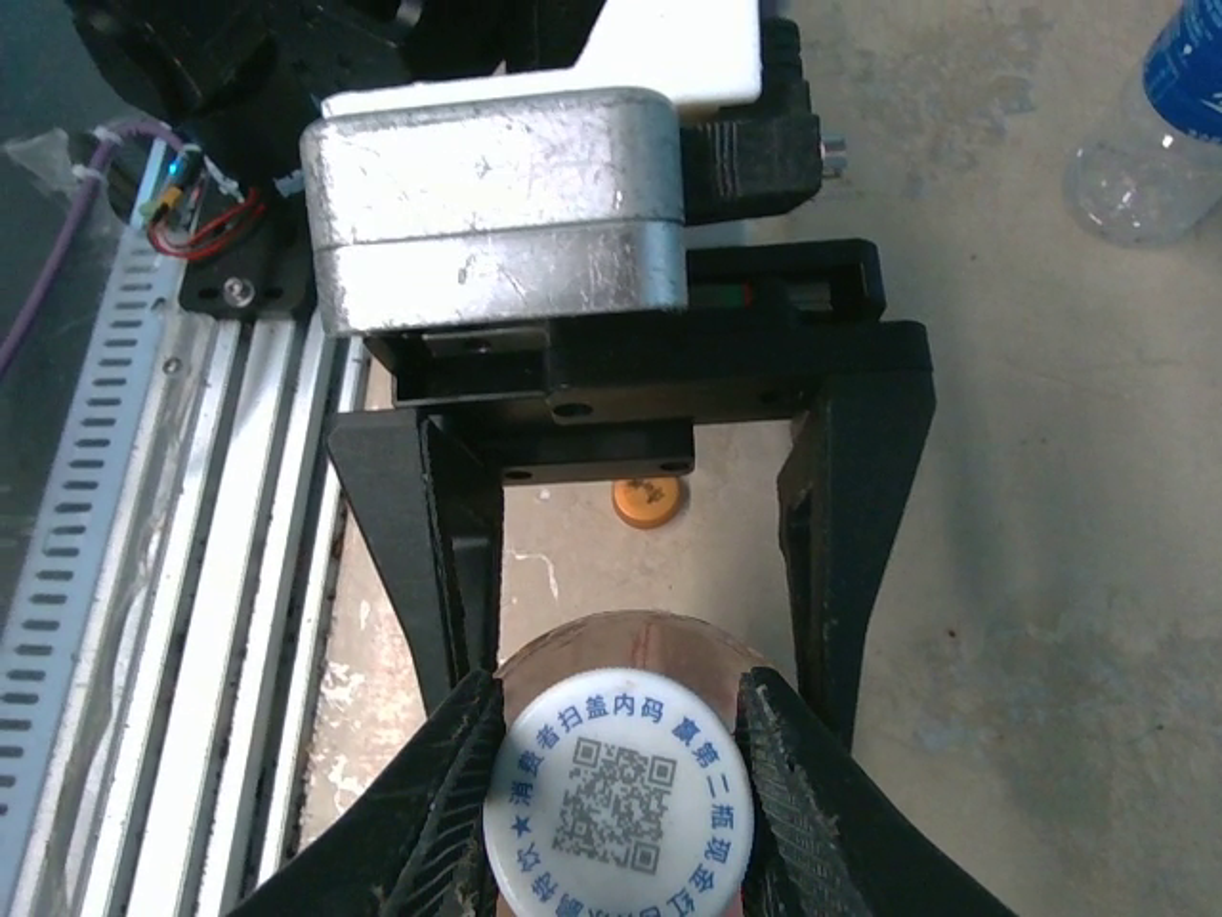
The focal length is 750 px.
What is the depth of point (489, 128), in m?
0.076
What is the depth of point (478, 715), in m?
0.080
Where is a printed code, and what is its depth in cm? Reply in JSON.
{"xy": [613, 807], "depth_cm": 7.7}
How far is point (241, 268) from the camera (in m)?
0.383
